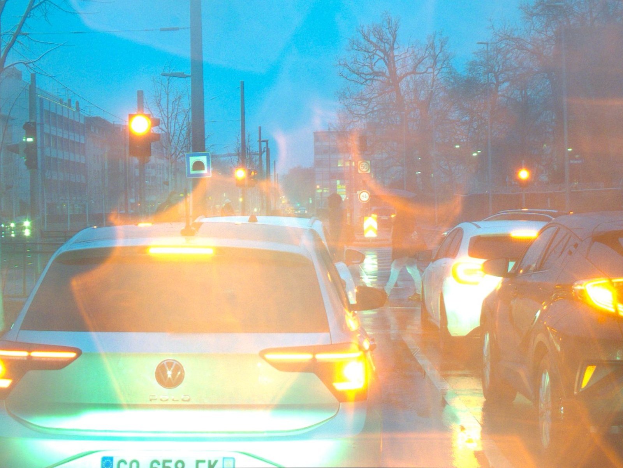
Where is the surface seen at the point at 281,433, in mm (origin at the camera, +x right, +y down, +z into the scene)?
(-117, 771, 5191)

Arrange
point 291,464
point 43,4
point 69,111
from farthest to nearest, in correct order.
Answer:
point 69,111
point 43,4
point 291,464

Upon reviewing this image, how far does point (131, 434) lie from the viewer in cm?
513

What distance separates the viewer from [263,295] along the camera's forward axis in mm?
5204

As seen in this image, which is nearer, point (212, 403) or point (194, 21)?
point (212, 403)

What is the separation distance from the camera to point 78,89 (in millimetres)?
31389

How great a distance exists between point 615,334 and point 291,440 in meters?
2.83

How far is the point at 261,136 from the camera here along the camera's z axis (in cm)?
3189

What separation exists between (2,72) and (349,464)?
10.3 metres

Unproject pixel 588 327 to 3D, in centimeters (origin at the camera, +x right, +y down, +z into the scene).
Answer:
(156, 52, 750)

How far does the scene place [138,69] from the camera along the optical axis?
31497 millimetres

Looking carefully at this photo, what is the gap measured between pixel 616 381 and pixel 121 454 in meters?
3.29

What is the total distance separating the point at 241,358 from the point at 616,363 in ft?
9.52

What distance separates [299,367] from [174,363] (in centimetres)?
49

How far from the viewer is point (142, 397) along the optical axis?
5145 millimetres

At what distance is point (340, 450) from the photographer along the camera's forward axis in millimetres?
5143

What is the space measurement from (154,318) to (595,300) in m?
3.16

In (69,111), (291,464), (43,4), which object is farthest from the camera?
(69,111)

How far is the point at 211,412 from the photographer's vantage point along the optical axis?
5136 millimetres

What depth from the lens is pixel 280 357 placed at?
520 cm

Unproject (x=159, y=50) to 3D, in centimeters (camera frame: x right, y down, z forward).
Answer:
(-357, -429, 3140)

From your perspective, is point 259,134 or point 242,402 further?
point 259,134

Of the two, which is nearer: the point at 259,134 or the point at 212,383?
the point at 212,383
